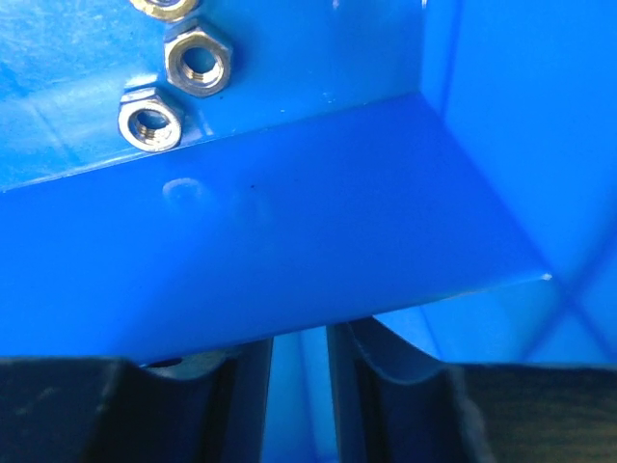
[request] From where the camera stands, is the spot at pixel 326,387 or the spot at pixel 73,316 closer?
[reply] The spot at pixel 73,316
[request] How far does the camera sit from the spot at pixel 308,135?
[reply] Roughly 0.091 metres
[request] What's the range from the camera to the spot at pixel 92,83?
[reply] Roughly 0.083 metres
[request] Tell me how far into the scene the spot at pixel 118,117 sits, measured from the camera.
[reply] Roughly 0.090 metres
[request] What's the distance from my viewpoint to the spot at pixel 330,207?
[reply] Roughly 0.077 metres
